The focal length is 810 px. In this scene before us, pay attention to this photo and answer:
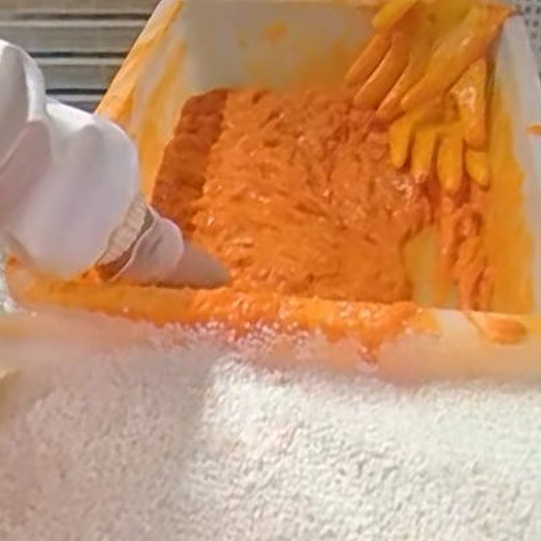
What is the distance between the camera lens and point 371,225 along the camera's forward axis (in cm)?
78.4

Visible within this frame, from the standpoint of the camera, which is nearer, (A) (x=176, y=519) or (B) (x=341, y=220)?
(A) (x=176, y=519)

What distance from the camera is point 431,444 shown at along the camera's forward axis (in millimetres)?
446

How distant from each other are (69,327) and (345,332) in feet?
0.602

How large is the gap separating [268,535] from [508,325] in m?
0.186

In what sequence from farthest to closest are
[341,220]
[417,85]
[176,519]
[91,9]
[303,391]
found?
1. [91,9]
2. [417,85]
3. [341,220]
4. [303,391]
5. [176,519]

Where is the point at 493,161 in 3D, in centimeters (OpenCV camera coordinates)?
(21.5, -10.5, 77.5)

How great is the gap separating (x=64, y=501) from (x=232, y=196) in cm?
38.2

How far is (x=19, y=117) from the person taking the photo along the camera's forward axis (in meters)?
0.446

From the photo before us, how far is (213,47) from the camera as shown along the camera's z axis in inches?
39.25

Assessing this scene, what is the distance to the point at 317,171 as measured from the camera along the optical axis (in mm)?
845

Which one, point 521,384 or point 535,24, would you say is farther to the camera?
point 535,24

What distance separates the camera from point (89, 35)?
3.877 feet

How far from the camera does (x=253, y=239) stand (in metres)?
0.751

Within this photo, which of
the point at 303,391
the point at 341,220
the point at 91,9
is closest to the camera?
the point at 303,391

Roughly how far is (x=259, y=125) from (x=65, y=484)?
48.6cm

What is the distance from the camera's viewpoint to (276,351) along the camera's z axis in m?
0.508

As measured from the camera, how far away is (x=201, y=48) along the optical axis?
1000mm

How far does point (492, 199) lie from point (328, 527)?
1.471ft

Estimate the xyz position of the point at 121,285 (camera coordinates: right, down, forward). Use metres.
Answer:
(-0.095, 0.010, 0.529)

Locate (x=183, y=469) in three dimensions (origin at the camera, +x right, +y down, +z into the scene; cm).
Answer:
(-4.8, 11.0, 45.7)

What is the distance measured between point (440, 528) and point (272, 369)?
0.143m

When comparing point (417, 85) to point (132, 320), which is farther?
point (417, 85)
